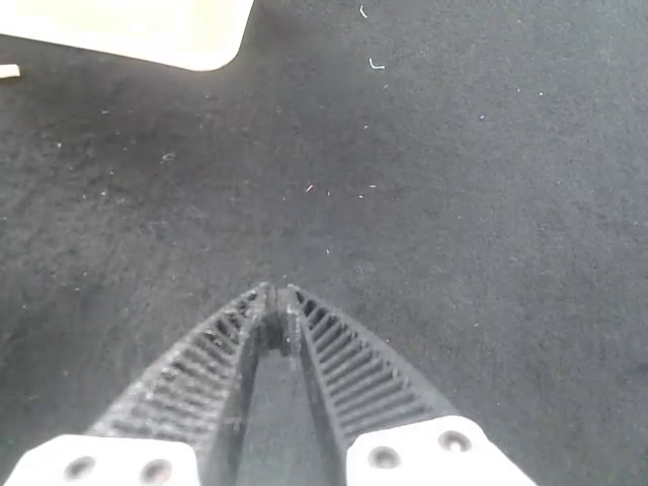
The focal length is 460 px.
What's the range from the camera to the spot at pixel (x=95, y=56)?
8.2 in, roughly.
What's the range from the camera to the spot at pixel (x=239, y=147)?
7.6 in, roughly.
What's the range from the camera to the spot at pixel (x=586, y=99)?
8.5 in, roughly.
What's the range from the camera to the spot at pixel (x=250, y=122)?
7.9 in, roughly.
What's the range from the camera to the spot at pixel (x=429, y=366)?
6.5 in, roughly.
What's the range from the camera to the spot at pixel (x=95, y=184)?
7.2 in, roughly.
